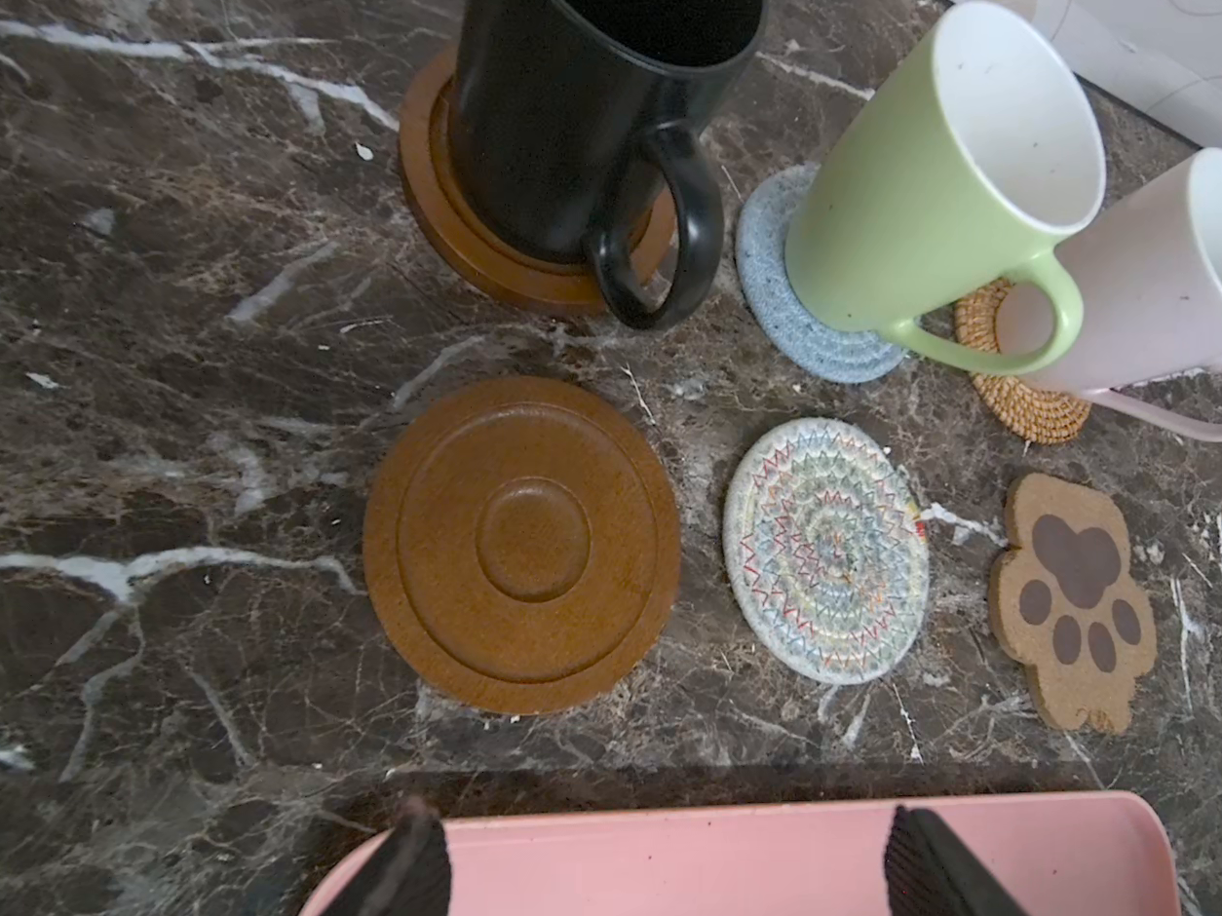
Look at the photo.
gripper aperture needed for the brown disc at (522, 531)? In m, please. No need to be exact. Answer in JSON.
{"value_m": 0.11}
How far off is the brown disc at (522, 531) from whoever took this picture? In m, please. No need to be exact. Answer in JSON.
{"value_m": 0.23}
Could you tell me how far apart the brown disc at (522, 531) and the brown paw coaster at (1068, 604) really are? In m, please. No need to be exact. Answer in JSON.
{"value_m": 0.28}
